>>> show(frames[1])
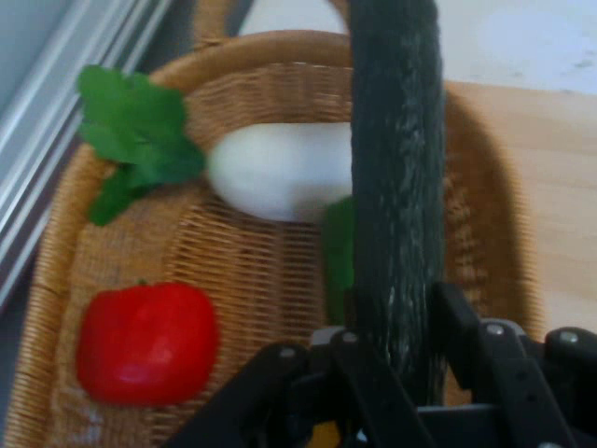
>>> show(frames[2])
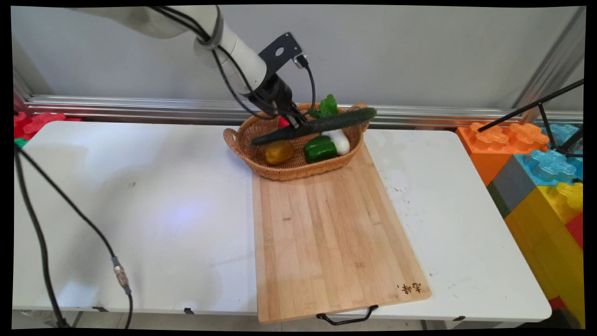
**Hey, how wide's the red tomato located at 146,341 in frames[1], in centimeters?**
7.1 cm

